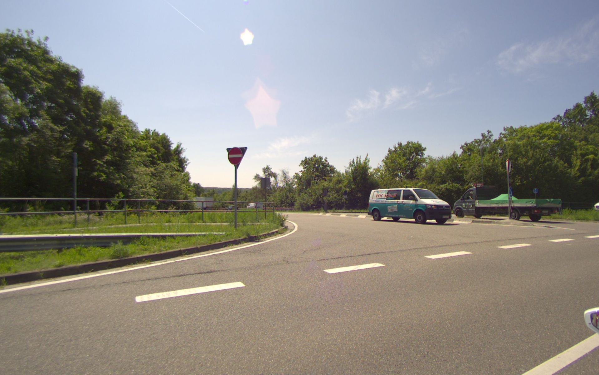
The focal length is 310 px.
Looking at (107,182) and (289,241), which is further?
(107,182)

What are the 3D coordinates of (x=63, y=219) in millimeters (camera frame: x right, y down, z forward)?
(-10082, 1208, 13004)

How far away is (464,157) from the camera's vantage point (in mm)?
38859

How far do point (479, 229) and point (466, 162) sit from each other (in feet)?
90.7

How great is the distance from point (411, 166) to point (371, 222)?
3400 cm

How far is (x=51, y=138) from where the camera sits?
18.5m

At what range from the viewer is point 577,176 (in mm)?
35161

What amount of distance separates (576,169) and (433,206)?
32.4m

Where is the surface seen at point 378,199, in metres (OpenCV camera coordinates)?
(4.79, 0.60, 19.05)

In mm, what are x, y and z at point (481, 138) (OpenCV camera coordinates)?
(25471, -6953, 43477)

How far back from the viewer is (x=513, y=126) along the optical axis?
42.9 metres

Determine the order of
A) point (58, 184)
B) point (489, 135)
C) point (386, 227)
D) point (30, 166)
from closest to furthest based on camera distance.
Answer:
point (386, 227) < point (30, 166) < point (58, 184) < point (489, 135)

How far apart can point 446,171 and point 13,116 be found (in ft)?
137

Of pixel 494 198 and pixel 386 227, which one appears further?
pixel 494 198

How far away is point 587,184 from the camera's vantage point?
36.6m

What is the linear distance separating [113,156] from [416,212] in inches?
975

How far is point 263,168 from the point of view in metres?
73.0

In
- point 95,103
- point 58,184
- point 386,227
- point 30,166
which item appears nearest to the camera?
point 386,227

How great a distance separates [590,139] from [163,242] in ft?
169

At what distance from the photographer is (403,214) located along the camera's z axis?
1727 cm

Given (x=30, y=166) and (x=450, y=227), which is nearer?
(x=450, y=227)

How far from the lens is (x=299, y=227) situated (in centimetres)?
1285

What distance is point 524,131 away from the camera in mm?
40150
